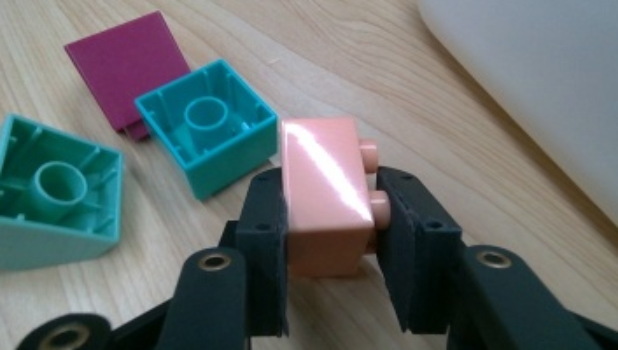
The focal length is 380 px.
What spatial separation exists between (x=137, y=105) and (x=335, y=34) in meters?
0.096

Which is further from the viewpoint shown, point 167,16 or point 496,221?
point 167,16

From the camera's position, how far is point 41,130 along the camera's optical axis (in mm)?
102

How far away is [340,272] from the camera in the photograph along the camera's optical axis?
0.105m

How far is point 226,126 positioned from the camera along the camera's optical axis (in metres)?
0.113

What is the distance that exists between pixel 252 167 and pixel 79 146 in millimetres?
52

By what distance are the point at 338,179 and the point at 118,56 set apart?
0.084 meters

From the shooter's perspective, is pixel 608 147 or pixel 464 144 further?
pixel 464 144

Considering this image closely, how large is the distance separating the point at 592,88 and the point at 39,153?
15.4 cm

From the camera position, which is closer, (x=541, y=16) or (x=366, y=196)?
(x=366, y=196)

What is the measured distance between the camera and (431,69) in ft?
0.529

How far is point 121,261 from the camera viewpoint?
11.0 centimetres

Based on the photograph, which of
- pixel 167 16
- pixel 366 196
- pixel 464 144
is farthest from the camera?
pixel 167 16

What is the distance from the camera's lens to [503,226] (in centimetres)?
12.4

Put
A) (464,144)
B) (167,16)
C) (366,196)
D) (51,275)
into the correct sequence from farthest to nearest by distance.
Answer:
1. (167,16)
2. (464,144)
3. (51,275)
4. (366,196)

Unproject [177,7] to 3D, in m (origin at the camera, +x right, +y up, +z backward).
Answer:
(-0.061, 0.077, -0.173)

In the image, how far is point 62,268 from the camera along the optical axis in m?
0.107

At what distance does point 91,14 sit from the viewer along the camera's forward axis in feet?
0.547

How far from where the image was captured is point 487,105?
15.2 centimetres

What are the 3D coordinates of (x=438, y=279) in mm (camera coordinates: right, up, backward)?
(24, -19, -71)

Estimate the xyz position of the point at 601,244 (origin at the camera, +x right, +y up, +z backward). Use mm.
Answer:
(94, -22, -123)

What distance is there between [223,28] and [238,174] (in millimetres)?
80

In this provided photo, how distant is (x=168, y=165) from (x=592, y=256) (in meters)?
0.140
